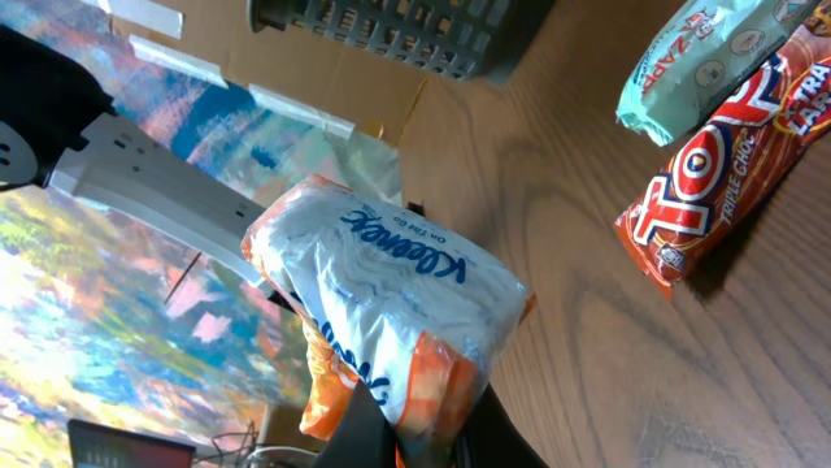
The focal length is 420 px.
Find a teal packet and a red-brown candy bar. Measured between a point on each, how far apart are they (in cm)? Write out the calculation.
Teal packet: pixel (722, 34), depth ≈ 18.5 cm
Red-brown candy bar: pixel (722, 173), depth ≈ 17.5 cm
Difference in the image plane ≈ 6.3 cm
Depth difference = 18.5 - 17.5 = 1.0 cm
Distance = sqrt(difference in the image plane^2 + depth difference^2) = sqrt(6.3^2 + 1.0^2) = 6.4 cm
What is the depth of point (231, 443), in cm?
162.7
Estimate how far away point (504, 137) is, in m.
0.441
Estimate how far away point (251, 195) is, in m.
1.040
